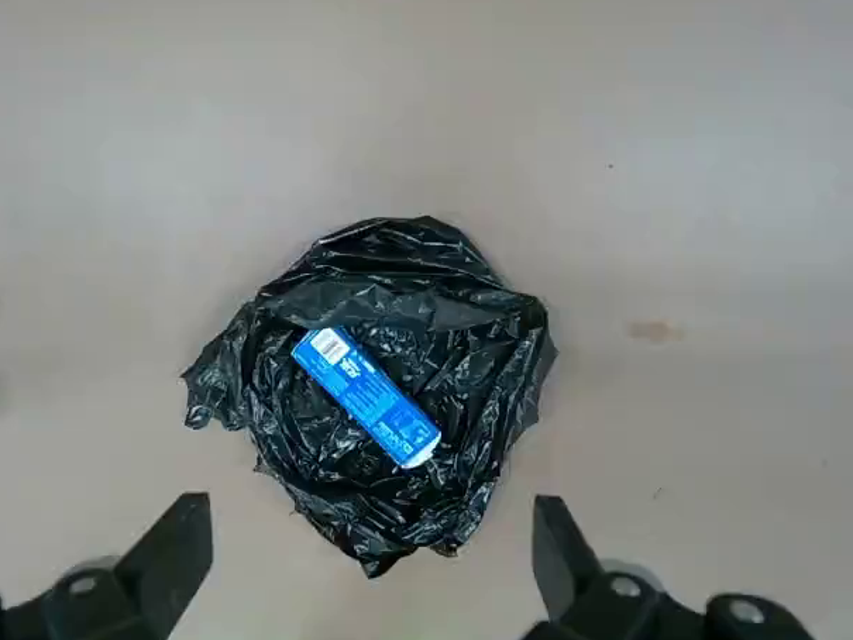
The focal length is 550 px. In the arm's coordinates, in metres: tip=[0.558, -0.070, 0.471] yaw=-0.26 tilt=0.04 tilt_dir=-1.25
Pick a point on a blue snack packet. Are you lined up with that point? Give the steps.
Blue snack packet: at (363, 395)
Spot straight below the gripper: (393, 321)
Error right in the picture: about -0.034 m
Error up in the picture: about -0.088 m
Picture right, in the arm's axes = (cos(yaw), sin(yaw)) = (cos(-0.26), sin(-0.26)) = (0.966, -0.257)
Picture up, in the arm's axes = (-sin(yaw), cos(yaw)) = (0.257, 0.966)
Move = error right * picture right + error up * picture up = -0.034 * (0.966, -0.257) + (-0.088) * (0.257, 0.966) = (-0.055, -0.076) m
Target = tip + move = (0.558, -0.070) + (-0.055, -0.076) = (0.503, -0.146) m
Distance to move = sqrt((-0.055)^2 + (-0.076)^2) = 0.094 m
Lined up (within 0.02 m)? 0.094 >= 0.02, so no
